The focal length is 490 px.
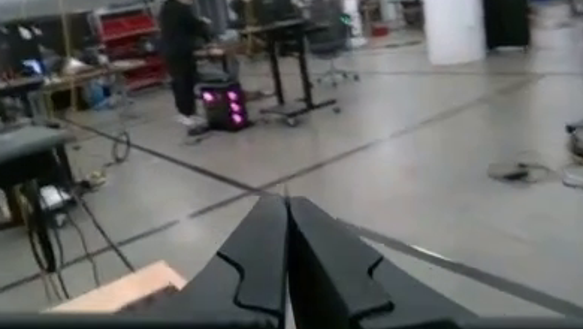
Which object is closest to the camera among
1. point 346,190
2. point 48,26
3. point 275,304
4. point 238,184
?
point 275,304

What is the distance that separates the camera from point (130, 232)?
286.7 centimetres

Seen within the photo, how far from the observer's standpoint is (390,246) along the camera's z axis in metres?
2.321

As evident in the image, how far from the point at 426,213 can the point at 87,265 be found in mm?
1791

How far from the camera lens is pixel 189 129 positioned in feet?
16.866

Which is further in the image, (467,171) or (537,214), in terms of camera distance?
(467,171)

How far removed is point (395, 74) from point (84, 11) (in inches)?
151.96

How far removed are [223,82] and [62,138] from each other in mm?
4141

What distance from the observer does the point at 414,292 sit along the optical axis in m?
0.068

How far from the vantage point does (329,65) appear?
20.964 feet

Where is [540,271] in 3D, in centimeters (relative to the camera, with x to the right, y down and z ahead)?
(94.4, 40.4, 199.2)

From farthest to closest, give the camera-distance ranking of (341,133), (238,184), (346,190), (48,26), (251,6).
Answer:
(48,26)
(251,6)
(341,133)
(238,184)
(346,190)

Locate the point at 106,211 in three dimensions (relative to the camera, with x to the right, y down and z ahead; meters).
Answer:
(-1.269, 0.325, 3.254)

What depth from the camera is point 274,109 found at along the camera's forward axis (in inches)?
201.97

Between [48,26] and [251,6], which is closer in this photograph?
[251,6]

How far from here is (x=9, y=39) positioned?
16.656 feet

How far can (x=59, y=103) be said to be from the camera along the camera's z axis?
6.143m

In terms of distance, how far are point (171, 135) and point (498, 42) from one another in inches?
162.52

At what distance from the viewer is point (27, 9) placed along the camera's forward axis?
206.43 inches

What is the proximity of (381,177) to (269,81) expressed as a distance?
290.7cm

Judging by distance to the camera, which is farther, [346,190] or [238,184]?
[238,184]

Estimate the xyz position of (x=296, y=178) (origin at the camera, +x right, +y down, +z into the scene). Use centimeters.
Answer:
(2.7, 9.2, 332.3)

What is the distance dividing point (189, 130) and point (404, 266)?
134.96 inches
